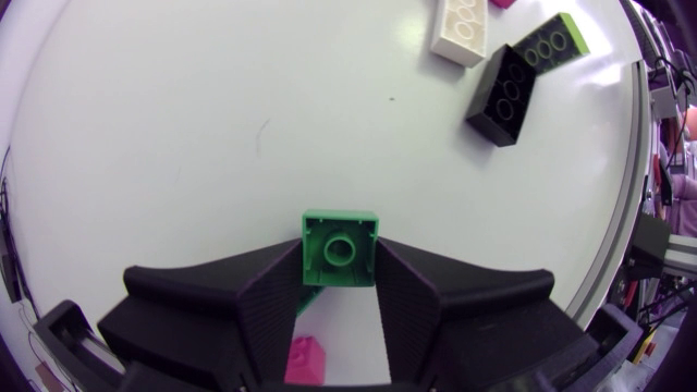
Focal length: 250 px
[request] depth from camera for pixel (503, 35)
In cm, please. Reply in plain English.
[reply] Along the camera's viewing axis, pixel (503, 35) is 14.1 cm out.
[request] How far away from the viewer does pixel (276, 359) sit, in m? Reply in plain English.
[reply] The z-distance from the camera to pixel (276, 359) is 0.062 m.
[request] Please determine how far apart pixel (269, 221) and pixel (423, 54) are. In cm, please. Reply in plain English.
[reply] Taking depth into account, pixel (269, 221) and pixel (423, 54) are 14.2 cm apart.
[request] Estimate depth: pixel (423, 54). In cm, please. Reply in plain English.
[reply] In this image, the depth of pixel (423, 54) is roughly 14.0 cm.
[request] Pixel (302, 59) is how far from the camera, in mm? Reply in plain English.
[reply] The depth of pixel (302, 59) is 140 mm.
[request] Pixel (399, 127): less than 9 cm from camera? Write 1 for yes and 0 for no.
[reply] 0
